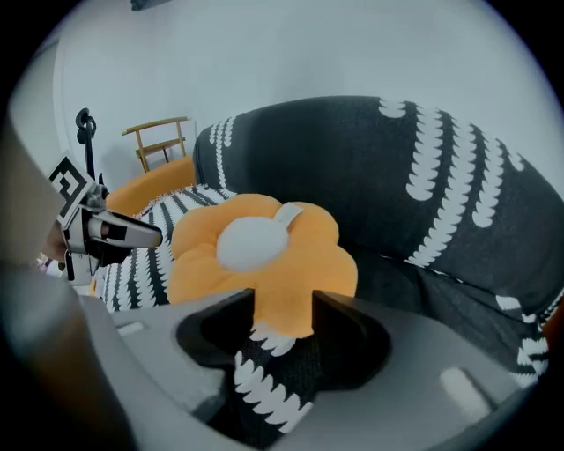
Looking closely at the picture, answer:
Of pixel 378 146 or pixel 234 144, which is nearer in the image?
pixel 378 146

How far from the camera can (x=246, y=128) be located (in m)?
0.329

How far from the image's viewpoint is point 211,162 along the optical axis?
49.5 centimetres

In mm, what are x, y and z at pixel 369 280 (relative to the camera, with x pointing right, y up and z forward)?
(150, -95, 201)

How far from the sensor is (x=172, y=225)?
333 millimetres

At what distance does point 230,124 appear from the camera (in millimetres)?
366

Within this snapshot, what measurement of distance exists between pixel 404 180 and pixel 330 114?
18.3 centimetres

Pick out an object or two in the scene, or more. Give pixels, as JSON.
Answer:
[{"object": "pillow", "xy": [264, 256]}, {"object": "wooden chair", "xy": [162, 136]}]

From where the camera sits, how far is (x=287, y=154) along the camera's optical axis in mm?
287

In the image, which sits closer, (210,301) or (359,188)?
(210,301)

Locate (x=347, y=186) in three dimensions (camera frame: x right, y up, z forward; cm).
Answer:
(12.3, 7.7, 23.8)

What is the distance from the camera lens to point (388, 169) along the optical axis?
7.27 inches

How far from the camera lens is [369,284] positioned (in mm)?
195

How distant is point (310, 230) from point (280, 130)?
24.7 centimetres

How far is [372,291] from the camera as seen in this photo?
183 mm

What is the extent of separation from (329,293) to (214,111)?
74.1cm

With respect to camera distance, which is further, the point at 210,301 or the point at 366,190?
the point at 366,190

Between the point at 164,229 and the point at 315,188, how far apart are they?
44.0 centimetres
